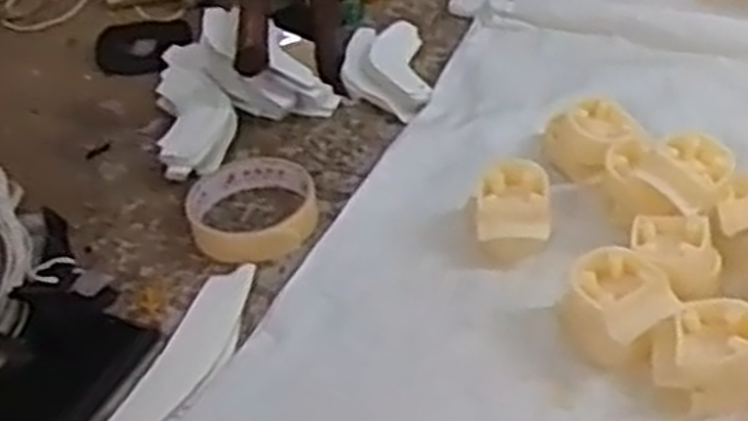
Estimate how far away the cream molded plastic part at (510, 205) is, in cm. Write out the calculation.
Edges: (510, 158), (510, 264)
True span ≈ 6.8 cm
Span in pixels = 264 - 158 = 106 px
Focal length ≈ 1040 px
Depth = focal length × true span / span in pixels = 1040 × 6.8 / 106 = 66.7 cm
